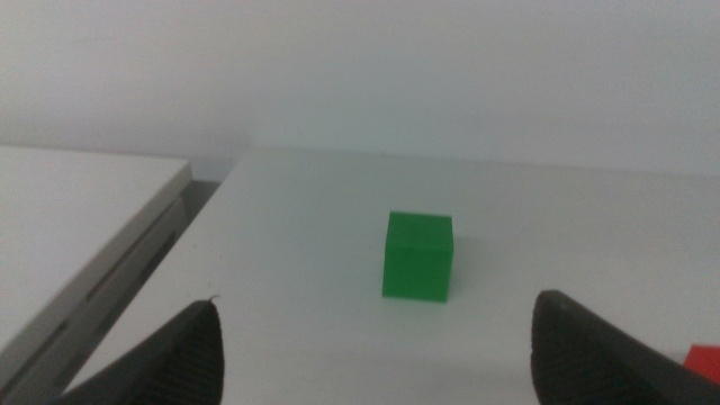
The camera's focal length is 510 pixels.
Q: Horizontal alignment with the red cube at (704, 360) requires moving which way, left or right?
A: right
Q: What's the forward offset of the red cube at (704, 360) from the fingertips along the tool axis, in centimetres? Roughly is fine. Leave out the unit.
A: 12
